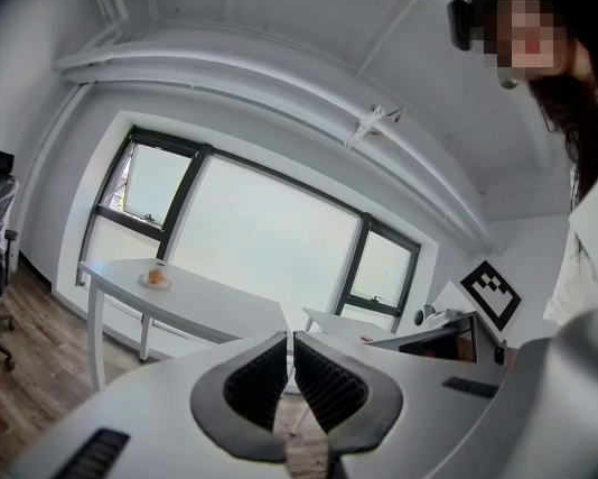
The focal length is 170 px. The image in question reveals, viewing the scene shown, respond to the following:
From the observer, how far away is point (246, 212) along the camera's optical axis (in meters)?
1.450

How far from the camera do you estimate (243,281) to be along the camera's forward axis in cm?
141.0

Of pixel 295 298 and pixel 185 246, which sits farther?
pixel 295 298

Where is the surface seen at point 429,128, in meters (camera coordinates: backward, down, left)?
(-1.612, -1.398, -1.625)

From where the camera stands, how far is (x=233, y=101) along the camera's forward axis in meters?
1.045

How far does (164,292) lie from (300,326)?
51.49 inches

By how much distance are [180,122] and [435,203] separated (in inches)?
92.37

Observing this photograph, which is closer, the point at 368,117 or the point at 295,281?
the point at 368,117

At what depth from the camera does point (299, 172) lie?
1.383 meters

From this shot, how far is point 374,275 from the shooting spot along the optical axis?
174.3cm

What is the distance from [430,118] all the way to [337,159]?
1.616 m

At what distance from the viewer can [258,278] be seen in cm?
144.6

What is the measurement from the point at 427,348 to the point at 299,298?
153.4cm

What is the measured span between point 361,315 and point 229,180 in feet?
6.253

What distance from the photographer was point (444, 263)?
1668 mm

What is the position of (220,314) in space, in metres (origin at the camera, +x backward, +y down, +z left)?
(-0.572, 0.286, 0.301)

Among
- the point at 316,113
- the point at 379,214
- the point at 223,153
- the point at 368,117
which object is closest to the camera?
the point at 368,117

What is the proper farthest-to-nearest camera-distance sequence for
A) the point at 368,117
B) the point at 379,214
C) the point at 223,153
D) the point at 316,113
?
1. the point at 379,214
2. the point at 223,153
3. the point at 316,113
4. the point at 368,117

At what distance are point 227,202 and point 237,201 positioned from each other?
90 mm

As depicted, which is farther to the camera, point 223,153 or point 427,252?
point 427,252

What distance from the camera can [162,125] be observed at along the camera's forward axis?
3.534 ft

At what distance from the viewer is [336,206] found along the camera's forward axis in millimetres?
1678

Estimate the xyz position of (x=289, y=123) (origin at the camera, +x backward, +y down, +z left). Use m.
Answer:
(-1.169, -0.892, 0.067)
